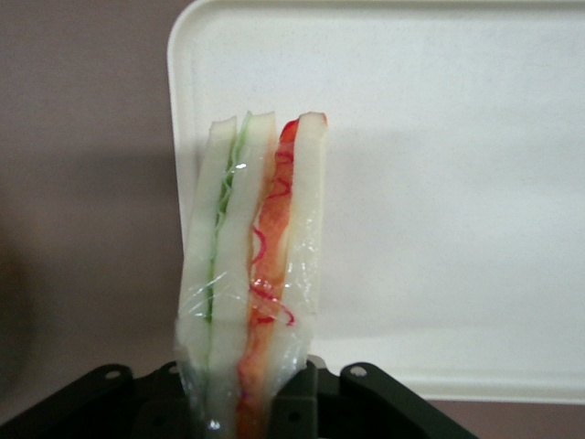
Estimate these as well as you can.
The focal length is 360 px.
the spot at pixel (45,63) depth (centimetres): 22.1
measured depth of the spot at pixel (541,269) (centimetres): 24.9
the spot at pixel (380,39) range from camera (centimetres): 21.0
depth of the spot at pixel (420,259) (centimetres): 25.0
lens-to-spot at pixel (459,329) distance (centimetres): 26.5
estimated depth of the spot at pixel (567,340) (centimetres): 26.5
the spot at pixel (90,342) camera distance (centimetres): 28.2
3D distance between the spot at pixel (45,63) and the spot at pixel (90,342) (centimetres): 20.5
